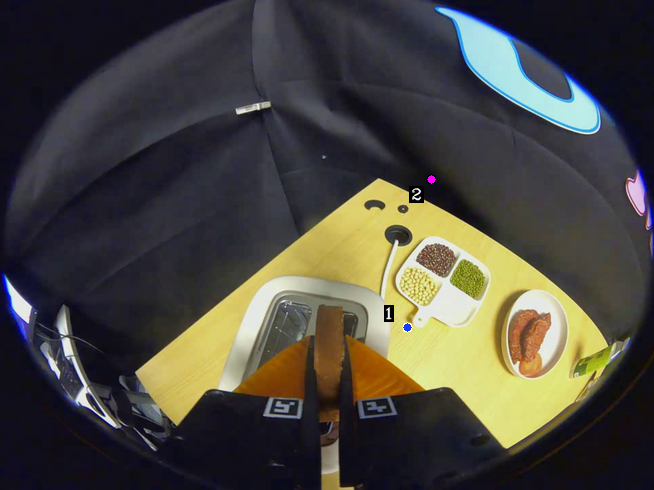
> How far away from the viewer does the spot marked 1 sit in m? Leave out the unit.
0.316
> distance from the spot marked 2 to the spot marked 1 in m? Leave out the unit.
0.399
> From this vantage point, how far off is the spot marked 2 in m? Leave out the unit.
0.487
